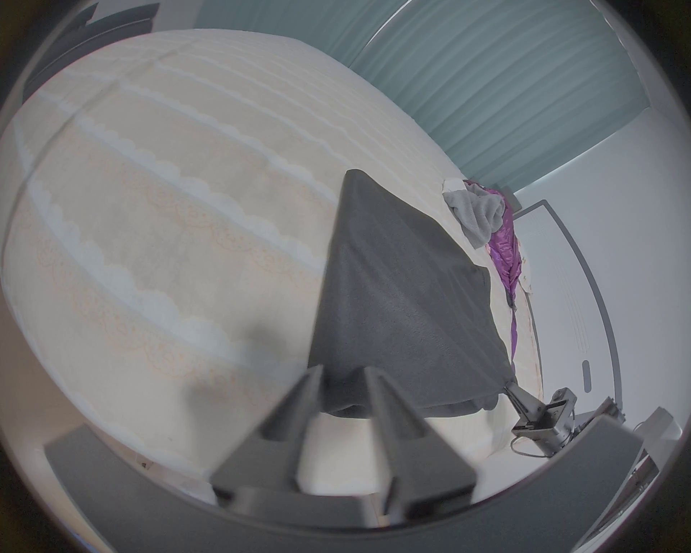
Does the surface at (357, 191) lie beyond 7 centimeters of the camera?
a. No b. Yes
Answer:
b.
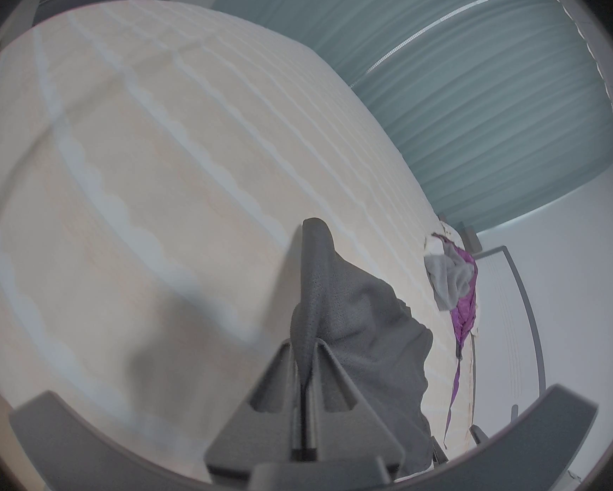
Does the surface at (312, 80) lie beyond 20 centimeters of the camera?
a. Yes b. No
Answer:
a.
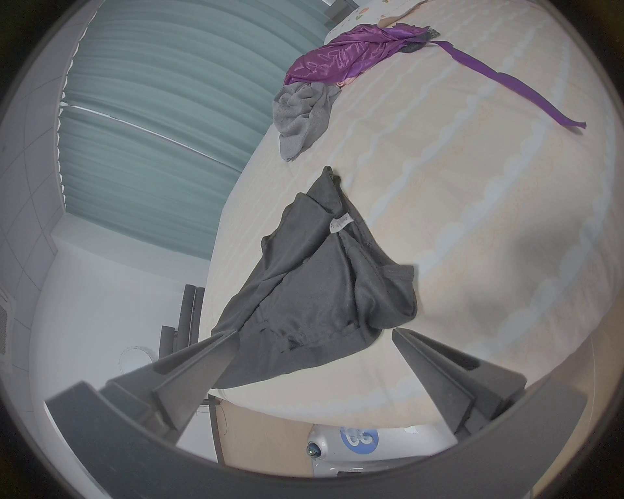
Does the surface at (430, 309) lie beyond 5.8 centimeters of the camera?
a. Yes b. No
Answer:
a.
